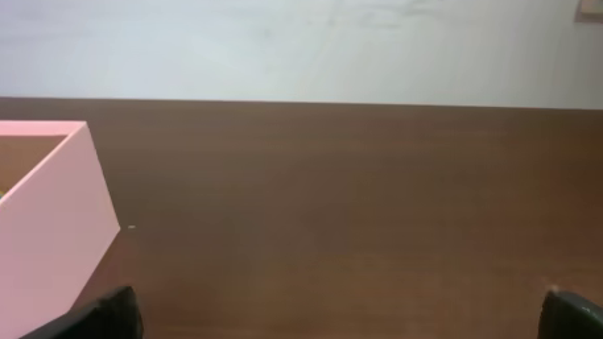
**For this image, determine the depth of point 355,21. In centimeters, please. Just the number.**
55.9

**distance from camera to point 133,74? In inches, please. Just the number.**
24.7

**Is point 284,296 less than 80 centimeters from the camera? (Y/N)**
Y.

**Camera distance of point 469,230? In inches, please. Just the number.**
14.6

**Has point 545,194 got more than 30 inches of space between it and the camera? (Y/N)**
N.

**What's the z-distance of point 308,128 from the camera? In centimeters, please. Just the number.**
54.7

